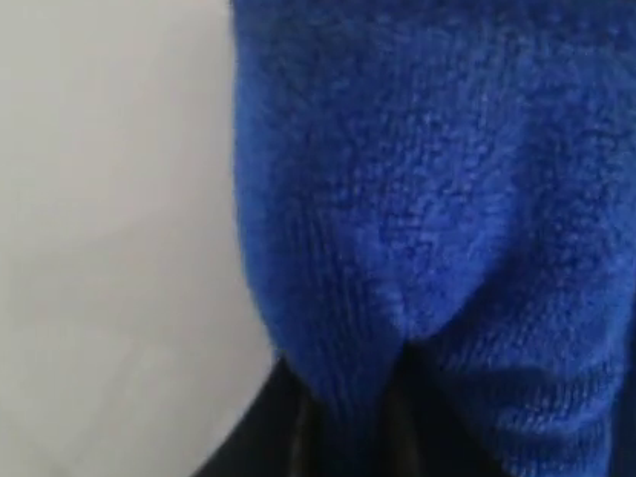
the blue cloth located at x=477, y=198 depth value: 11.3 cm
pixel x=173, y=348 depth value: 13.7 cm
pixel x=336, y=229 depth value: 10.5 cm
pixel x=388, y=111 depth value: 10.4 cm
pixel x=238, y=413 depth value: 14.1 cm
pixel x=531, y=206 depth value: 11.7 cm
pixel x=504, y=319 depth (from camera): 11.9 cm
pixel x=89, y=8 depth (from camera): 12.3 cm
